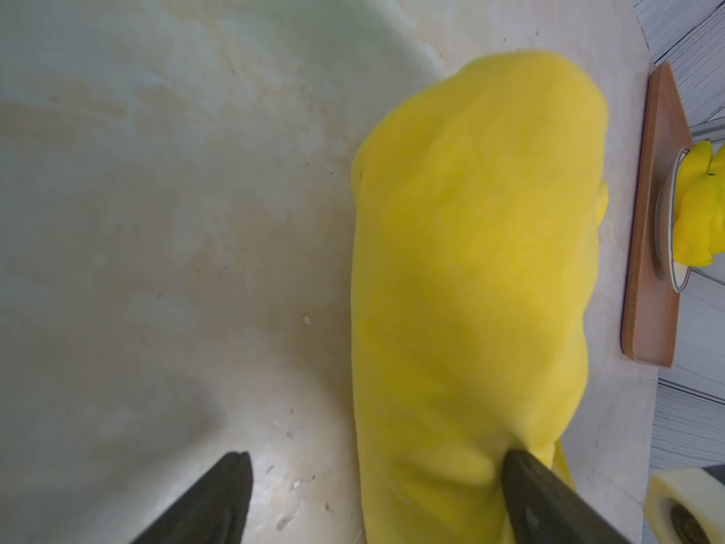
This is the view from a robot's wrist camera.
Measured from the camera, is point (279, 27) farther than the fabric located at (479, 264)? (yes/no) Yes.
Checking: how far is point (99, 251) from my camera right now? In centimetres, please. 8.6cm.
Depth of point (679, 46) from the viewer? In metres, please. 0.434m.
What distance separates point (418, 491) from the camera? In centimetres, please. 9.2cm.
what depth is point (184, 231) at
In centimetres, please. 9.8cm.
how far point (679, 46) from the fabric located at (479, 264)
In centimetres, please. 62.3cm.
